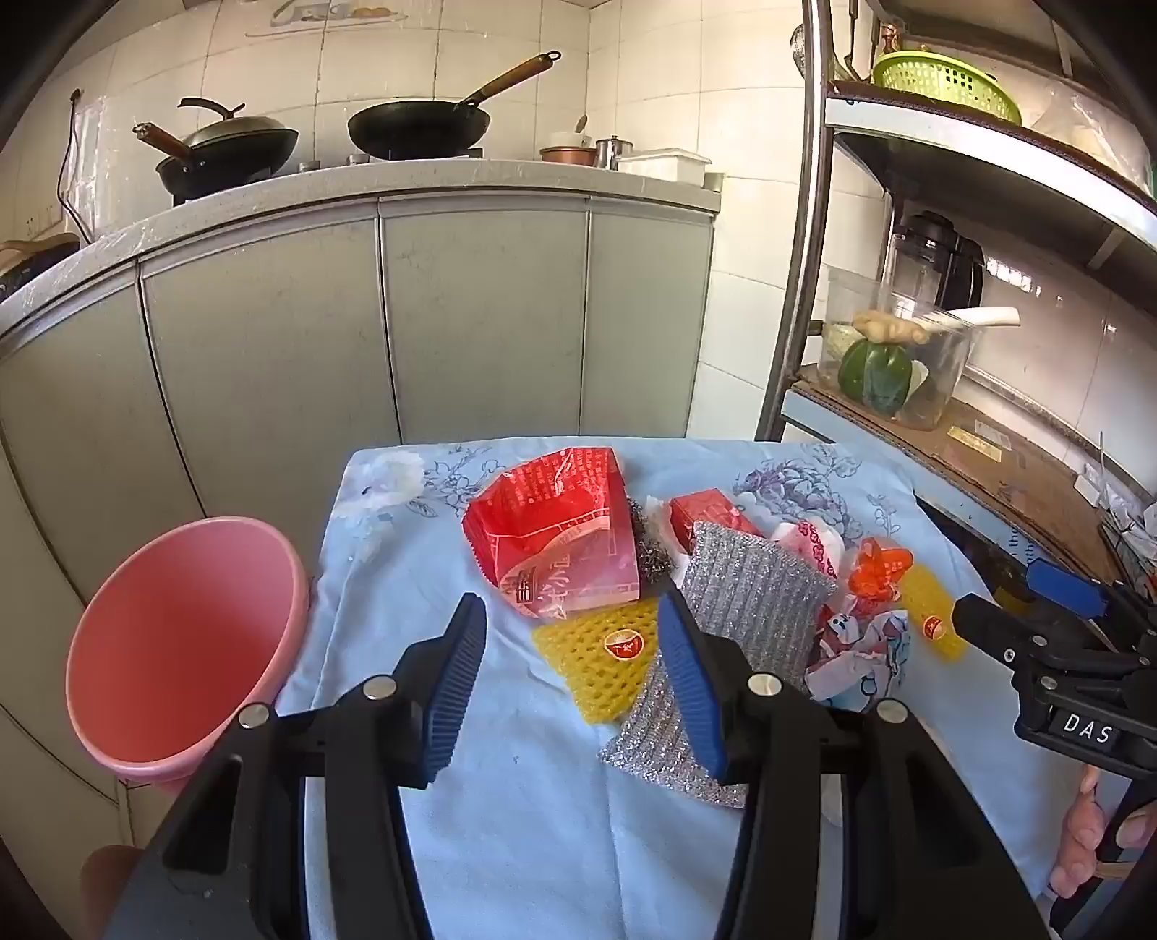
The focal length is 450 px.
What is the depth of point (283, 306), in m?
0.518
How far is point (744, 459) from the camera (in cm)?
37.8
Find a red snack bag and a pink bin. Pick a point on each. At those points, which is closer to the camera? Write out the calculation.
Red snack bag: pixel (548, 530), depth: about 20.9 cm
Pink bin: pixel (235, 612), depth: about 29.7 cm
Compare the depths: 20.9 < 29.7
Answer: red snack bag
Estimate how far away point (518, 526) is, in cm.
20.6
